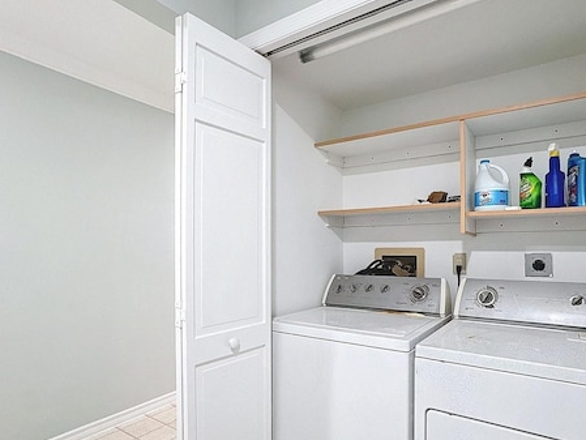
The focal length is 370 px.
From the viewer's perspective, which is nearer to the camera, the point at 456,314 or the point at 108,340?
the point at 456,314

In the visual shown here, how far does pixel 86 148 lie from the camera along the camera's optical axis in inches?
110

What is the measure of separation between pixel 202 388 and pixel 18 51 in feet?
7.77

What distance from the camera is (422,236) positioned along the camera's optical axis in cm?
209

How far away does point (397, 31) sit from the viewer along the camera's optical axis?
1.65m

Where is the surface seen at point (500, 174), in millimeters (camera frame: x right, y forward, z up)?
(1050, 1772, 226)

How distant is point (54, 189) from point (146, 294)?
3.26ft

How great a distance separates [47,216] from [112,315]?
2.68 ft

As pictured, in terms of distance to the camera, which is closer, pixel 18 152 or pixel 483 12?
pixel 483 12

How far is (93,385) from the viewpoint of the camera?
8.85 ft

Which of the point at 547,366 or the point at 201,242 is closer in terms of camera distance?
the point at 547,366

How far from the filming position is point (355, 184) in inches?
95.7

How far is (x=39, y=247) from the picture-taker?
8.32ft

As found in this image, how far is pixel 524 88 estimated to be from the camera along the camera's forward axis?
6.04 feet

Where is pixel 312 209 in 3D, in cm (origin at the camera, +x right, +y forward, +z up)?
(13, 218, 5)

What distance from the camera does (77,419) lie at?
2.60m

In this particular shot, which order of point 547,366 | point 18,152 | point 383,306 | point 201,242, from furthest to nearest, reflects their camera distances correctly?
point 18,152
point 383,306
point 201,242
point 547,366

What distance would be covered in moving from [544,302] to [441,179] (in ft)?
2.83

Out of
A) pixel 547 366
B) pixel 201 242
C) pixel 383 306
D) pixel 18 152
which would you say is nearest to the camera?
pixel 547 366

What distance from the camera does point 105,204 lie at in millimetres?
2865

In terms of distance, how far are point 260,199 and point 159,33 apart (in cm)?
143

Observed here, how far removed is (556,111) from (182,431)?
202 cm

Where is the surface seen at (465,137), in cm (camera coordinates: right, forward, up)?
(81, 167, 38)
